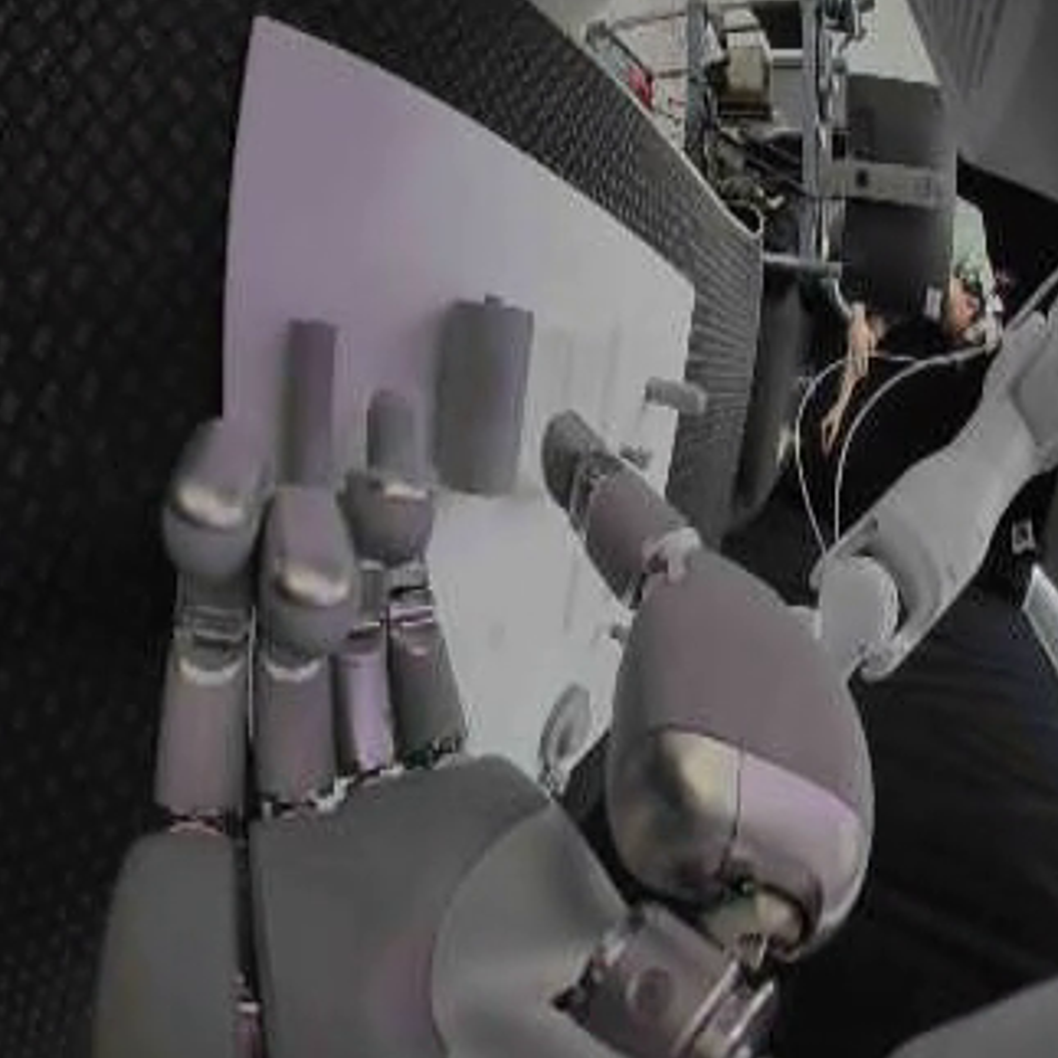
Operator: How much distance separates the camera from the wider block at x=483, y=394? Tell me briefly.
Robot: Measured from the camera, the wider block at x=483, y=394 is 0.167 meters away.
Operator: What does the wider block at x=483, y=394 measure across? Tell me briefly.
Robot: The breadth of the wider block at x=483, y=394 is about 0.036 meters.
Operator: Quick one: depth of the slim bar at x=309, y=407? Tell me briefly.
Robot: Relative to the camera, the slim bar at x=309, y=407 sits at a depth of 0.127 meters.
